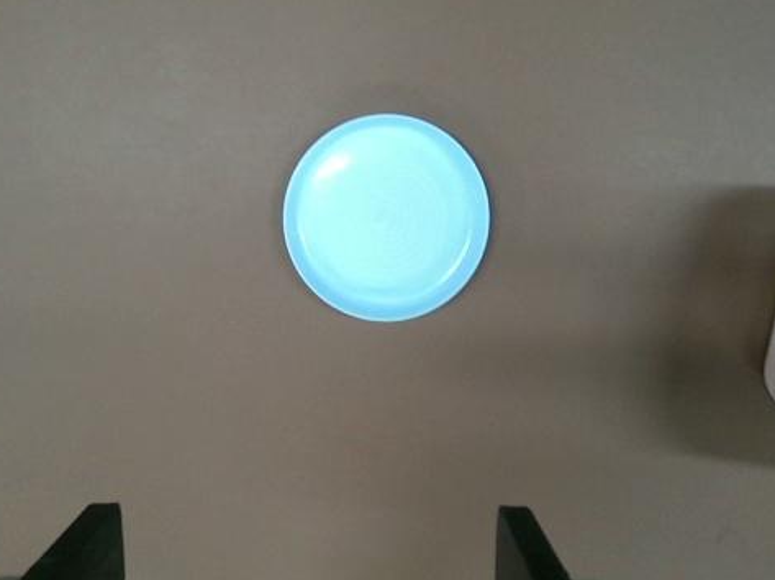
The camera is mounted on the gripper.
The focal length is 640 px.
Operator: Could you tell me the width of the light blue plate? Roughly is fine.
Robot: 7 in
